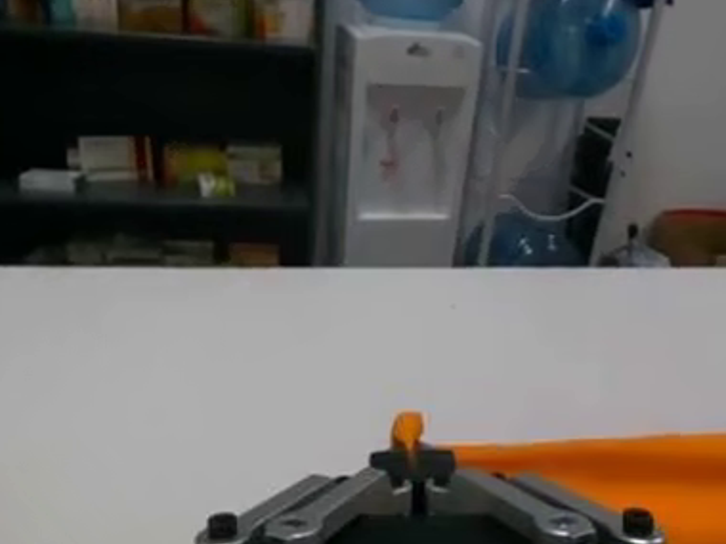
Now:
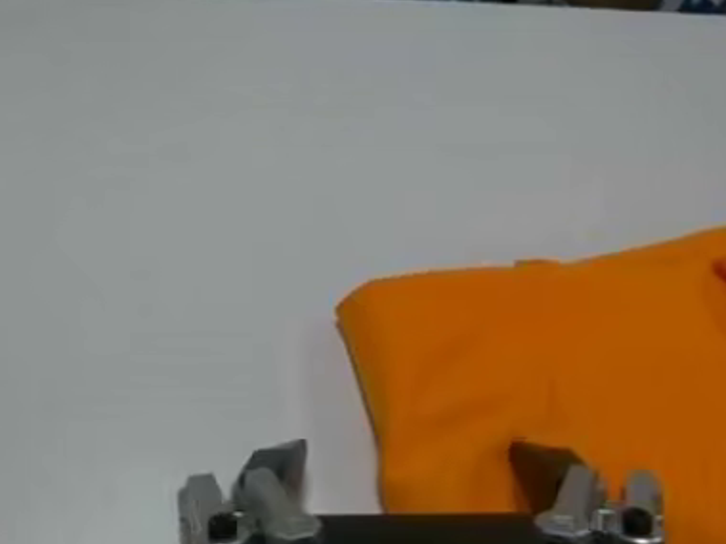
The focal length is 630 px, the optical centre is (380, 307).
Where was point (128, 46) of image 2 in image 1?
[96, 327]
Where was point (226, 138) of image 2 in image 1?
[142, 422]
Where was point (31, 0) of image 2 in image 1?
[32, 287]
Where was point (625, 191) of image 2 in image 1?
hidden
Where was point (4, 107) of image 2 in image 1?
out of view
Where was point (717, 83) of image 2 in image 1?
out of view
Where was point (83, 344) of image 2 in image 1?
out of view
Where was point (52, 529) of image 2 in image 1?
out of view
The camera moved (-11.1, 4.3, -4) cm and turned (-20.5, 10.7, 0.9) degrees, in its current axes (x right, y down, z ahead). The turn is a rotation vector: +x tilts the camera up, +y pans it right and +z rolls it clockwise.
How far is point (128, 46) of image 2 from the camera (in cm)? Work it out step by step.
Same point in image 1: (96, 327)
Lens distortion: small
Corrected for the turn = (96, 327) rotated by (20.5, -10.7, -0.9) degrees = (-85, 88)
Disparity in x = -85 - 128 = -213 px
Pixels from centre = -85 - 380 = -465 px
Depth = (focal length * move right - pixels from centre * move ahead) / disparity = (630 * (-11.1) - (-465) * (-4)) / (-213) = (-6993 - 1860) / (-213) = -8853 / (-213) = 41.6 cm
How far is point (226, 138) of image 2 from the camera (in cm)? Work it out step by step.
Same point in image 1: (142, 422)
Lens distortion: small
Corrected for the turn = (142, 422) rotated by (20.5, -10.7, -0.9) degrees = (-4, 199)
Disparity in x = -4 - 226 = -230 px
Pixels from centre = -4 - 380 = -384 px
Depth = (focal length * move right - pixels from centre * move ahead) / disparity = (630 * (-11.1) - (-384) * (-4)) / (-230) = (-6993 - 1536) / (-230) = -8529 / (-230) = 37.1 cm
